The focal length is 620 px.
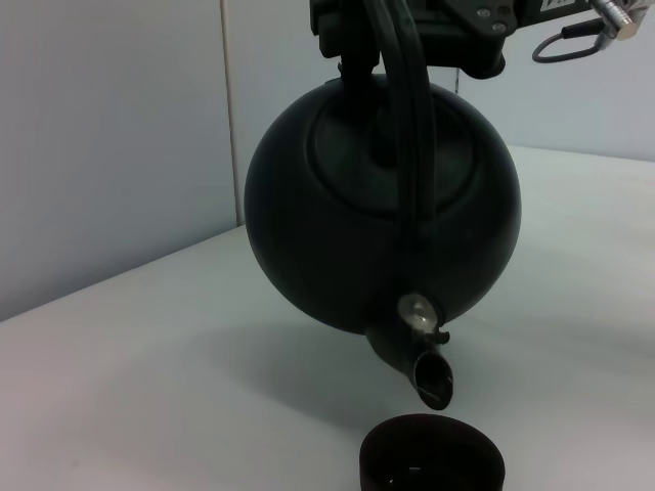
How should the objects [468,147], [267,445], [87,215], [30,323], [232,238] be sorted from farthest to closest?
[232,238] > [87,215] > [30,323] > [267,445] > [468,147]

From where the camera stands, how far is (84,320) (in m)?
0.388

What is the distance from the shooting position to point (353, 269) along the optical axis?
0.233 metres

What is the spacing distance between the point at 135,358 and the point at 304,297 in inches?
5.62

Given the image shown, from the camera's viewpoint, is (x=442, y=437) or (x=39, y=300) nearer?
(x=442, y=437)

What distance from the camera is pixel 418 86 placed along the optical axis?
0.199m

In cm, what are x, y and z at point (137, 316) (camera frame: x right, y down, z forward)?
(-11.4, 4.3, 39.2)

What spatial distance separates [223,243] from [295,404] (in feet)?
0.745

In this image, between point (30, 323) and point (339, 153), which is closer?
point (339, 153)

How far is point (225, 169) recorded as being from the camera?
51.7 centimetres

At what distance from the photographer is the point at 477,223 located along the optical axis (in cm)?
23.2

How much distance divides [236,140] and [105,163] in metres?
0.122

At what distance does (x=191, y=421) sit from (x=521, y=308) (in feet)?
0.695

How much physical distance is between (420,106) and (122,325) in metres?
0.253

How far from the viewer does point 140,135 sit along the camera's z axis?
0.446 m

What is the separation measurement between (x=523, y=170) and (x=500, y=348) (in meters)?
0.388

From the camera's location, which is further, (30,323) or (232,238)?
(232,238)

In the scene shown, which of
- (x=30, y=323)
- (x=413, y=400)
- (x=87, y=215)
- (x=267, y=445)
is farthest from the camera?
(x=87, y=215)

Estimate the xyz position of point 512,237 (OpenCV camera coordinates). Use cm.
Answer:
(7.5, -0.4, 24.6)

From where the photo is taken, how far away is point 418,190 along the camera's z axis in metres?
0.214

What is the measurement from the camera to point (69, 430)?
289 mm

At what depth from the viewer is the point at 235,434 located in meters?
0.282

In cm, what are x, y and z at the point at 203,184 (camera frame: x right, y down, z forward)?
(-9.4, -5.1, 50.2)
